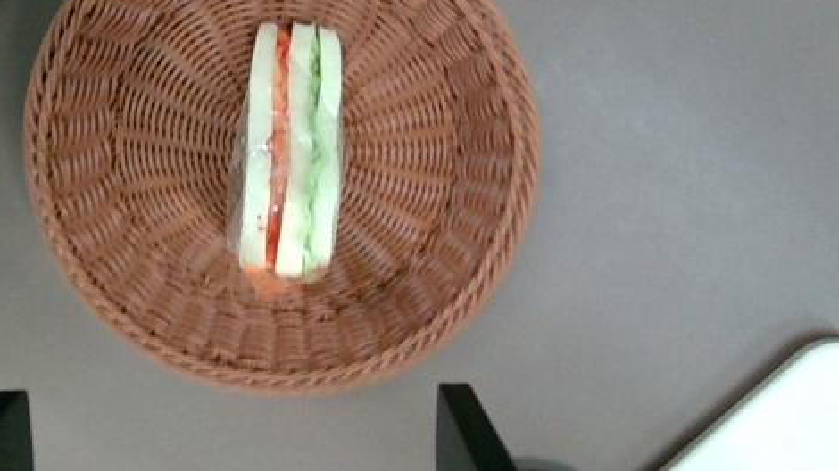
**Question:** For the plastic-wrapped sandwich to come early in a sideways sweep across the picture, which side should the sweep start on, right or left?
**Answer:** Left.

**Question:** If the round reddish-brown wicker basket at (x=136, y=91) were set centered on the plastic-wrapped sandwich, would some of the plastic-wrapped sandwich still show around it when seen from above?
**Answer:** No.

**Question:** Would the round reddish-brown wicker basket at (x=136, y=91) appear on the right or left if this photo were shown mirrored?
**Answer:** Right.

**Question:** Suppose a gap were cut just big enough for the plastic-wrapped sandwich to drop through. Could the round reddish-brown wicker basket at (x=136, y=91) be dropped through it?
**Answer:** No.

**Question:** A person stands in front of the camera, facing it. Which of their hands, right or left, is nearer to the round reddish-brown wicker basket at (x=136, y=91)?
**Answer:** Right.

